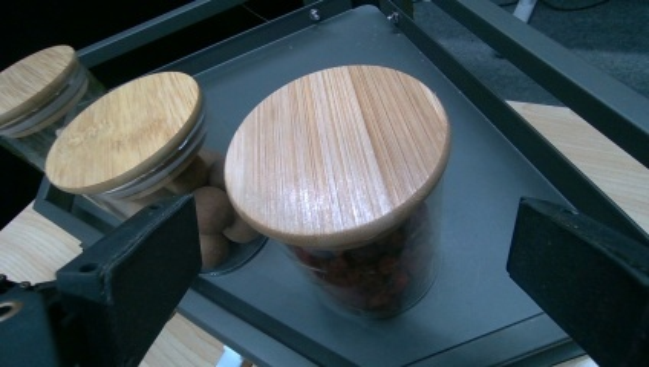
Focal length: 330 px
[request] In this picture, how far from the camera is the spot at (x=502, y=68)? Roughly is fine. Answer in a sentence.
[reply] The distance from the camera to the spot at (x=502, y=68) comes out to 130 centimetres.
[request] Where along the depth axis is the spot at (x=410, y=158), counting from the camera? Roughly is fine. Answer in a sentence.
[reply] The picture puts the spot at (x=410, y=158) at a depth of 8 centimetres.
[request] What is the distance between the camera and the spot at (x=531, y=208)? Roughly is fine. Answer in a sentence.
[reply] In this image, the depth of the spot at (x=531, y=208) is roughly 8 centimetres.
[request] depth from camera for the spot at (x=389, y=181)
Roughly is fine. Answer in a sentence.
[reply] Relative to the camera, the spot at (x=389, y=181) sits at a depth of 8 centimetres.
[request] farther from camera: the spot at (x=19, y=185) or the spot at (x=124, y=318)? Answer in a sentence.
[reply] Of the pair the spot at (x=19, y=185) and the spot at (x=124, y=318), the one farther out is the spot at (x=19, y=185).
